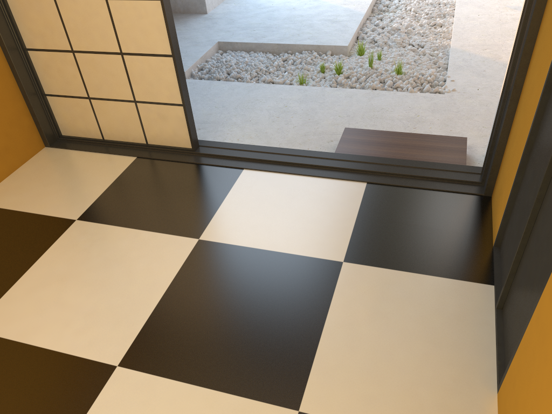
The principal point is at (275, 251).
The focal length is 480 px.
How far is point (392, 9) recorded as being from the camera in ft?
16.2

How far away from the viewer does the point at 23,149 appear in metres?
2.77

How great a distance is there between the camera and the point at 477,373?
1552mm

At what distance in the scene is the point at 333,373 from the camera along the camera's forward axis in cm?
159

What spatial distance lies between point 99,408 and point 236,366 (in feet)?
1.52

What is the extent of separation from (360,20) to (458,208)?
3.03m

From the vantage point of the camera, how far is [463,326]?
5.56 ft

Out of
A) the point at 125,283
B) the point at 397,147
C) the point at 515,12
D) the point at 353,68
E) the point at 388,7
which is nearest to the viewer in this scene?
the point at 125,283

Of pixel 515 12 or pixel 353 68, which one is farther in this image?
pixel 515 12

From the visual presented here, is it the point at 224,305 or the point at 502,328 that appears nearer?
the point at 502,328

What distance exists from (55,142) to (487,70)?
311cm

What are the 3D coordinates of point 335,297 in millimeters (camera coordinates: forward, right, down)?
(1843, 229, 175)

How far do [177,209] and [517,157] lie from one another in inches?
59.1

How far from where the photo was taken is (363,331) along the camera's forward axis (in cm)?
171

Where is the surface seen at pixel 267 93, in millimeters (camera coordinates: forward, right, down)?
(3579, -67, -1192)

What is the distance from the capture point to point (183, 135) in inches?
106

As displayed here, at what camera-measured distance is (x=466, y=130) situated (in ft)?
9.74

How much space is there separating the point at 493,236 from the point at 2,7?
2.65 m

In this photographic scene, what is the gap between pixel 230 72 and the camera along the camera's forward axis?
392 cm

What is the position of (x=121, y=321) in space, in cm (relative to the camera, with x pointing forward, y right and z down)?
(183, -59, 27)

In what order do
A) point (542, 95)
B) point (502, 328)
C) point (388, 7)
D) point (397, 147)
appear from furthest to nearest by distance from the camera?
point (388, 7) > point (397, 147) > point (502, 328) > point (542, 95)

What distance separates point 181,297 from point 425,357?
3.11ft

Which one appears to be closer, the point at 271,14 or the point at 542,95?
the point at 542,95
